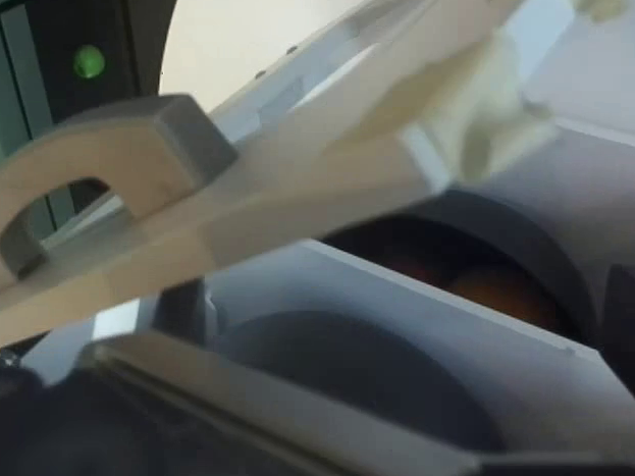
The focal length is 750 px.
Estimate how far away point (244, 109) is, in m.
0.394
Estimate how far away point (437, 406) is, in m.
0.283
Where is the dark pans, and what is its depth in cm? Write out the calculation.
Location: (374, 353)
Edge pixels: (249, 320), (488, 414)
Span in the image = sqrt((488 - 249)^2 + (414 - 320)^2) = 257 px
True span: about 10.2 cm
Depth = focal length * true span / span in the image = 750 * 10.2 / 257 = 29.8 cm
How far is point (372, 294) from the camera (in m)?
0.310
